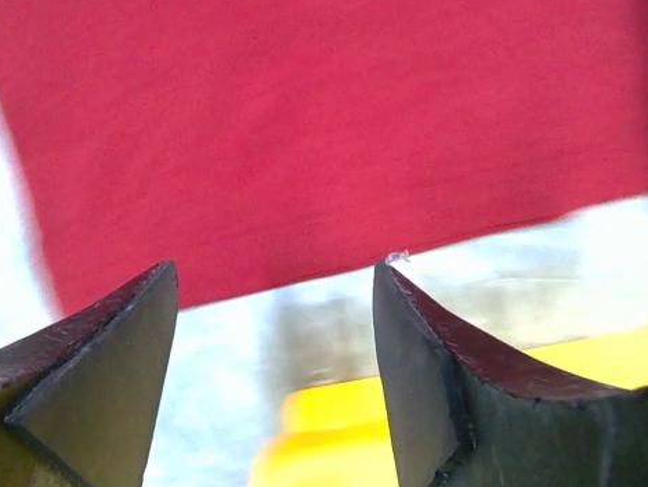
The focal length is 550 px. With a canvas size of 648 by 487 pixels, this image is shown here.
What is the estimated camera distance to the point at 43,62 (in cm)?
19.7

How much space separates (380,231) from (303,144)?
0.050 metres

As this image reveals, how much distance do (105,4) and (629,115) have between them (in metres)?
0.214

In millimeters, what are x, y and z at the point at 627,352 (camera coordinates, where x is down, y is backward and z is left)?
(47, -247, -133)

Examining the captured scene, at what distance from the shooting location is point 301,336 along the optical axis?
245 mm

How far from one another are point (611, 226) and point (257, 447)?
18.9 cm

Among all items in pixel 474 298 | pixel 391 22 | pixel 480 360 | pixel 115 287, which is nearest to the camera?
pixel 480 360

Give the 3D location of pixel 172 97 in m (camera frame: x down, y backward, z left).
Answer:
(-0.057, -0.207, 0.060)

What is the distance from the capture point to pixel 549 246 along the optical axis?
0.246 metres

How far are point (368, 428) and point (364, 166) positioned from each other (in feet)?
0.329

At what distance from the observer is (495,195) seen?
0.233 metres

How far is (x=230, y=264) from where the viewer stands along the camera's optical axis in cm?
23.1

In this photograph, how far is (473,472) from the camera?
6.9 cm

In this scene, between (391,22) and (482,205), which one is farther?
(482,205)

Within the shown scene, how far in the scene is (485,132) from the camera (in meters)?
0.224

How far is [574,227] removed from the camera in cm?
24.4

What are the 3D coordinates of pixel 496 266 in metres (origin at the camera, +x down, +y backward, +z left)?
(0.010, -0.246, -0.076)

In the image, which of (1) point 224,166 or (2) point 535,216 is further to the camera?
(2) point 535,216

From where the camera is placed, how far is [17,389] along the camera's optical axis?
0.218ft

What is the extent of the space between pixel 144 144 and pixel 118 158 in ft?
0.040

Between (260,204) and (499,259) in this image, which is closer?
(260,204)

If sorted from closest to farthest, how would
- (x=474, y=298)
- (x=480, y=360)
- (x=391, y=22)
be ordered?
(x=480, y=360), (x=391, y=22), (x=474, y=298)

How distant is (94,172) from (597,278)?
22.4cm
